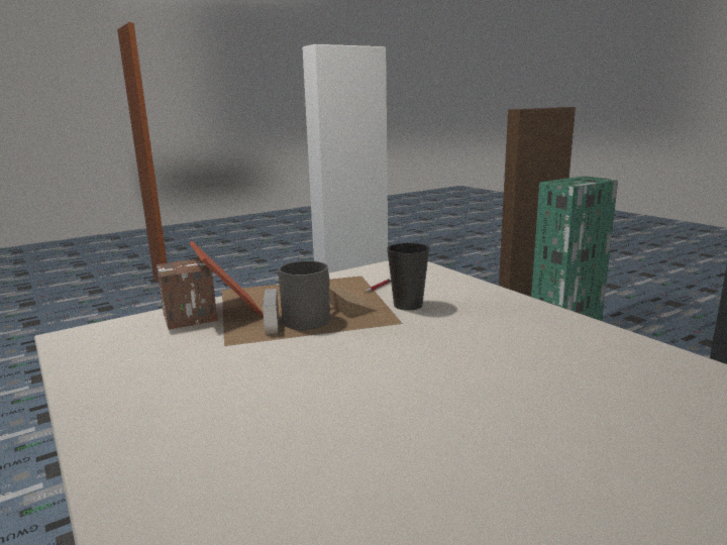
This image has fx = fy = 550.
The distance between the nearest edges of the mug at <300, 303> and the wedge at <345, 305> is 9 mm.
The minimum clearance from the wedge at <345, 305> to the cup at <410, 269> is 35 mm.
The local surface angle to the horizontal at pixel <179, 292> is 90°.
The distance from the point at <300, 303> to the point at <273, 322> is 54 mm.
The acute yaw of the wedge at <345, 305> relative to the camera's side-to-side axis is 64°.
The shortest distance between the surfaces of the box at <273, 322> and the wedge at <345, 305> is 104 mm.
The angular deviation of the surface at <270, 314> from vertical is 0°.
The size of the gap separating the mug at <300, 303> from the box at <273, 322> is 6 mm.
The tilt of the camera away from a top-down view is 73°.
